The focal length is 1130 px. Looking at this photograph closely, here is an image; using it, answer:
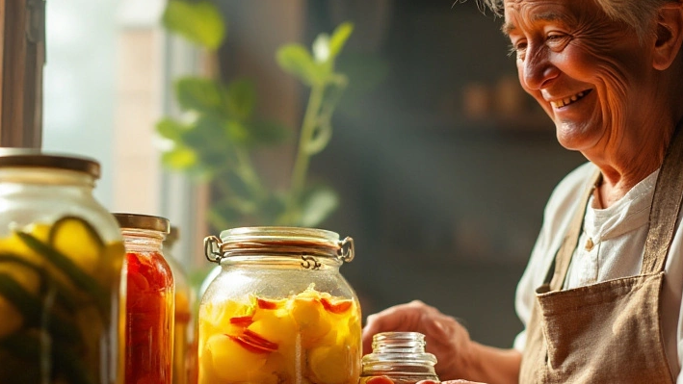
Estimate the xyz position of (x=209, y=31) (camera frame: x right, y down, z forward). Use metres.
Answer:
(-0.28, -0.34, 2.44)

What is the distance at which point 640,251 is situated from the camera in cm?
132

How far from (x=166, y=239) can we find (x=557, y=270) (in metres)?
0.52

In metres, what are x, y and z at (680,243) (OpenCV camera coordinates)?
(0.37, 0.06, 1.23)

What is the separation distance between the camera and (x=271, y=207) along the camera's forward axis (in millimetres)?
2532

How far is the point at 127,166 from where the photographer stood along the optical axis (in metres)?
2.47

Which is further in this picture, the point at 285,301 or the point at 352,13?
the point at 352,13

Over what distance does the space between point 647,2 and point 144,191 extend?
148 cm

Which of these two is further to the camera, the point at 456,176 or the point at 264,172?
the point at 456,176

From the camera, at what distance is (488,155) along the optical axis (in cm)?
363

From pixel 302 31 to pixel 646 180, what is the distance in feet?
5.37

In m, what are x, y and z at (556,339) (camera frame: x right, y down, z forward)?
(0.26, 0.18, 1.34)

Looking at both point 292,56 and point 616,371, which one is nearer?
point 616,371

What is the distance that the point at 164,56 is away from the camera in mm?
2673

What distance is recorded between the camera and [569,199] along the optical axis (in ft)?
5.32

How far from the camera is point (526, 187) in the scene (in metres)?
3.59

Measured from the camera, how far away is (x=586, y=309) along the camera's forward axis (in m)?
1.31

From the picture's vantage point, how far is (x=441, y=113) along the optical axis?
11.5ft

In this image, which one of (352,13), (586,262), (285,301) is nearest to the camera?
(285,301)

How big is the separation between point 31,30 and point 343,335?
32.1 inches

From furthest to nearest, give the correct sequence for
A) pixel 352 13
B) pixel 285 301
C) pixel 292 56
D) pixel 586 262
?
pixel 352 13, pixel 292 56, pixel 586 262, pixel 285 301

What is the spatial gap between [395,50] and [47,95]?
1.74 m

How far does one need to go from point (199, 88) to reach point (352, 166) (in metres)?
1.04
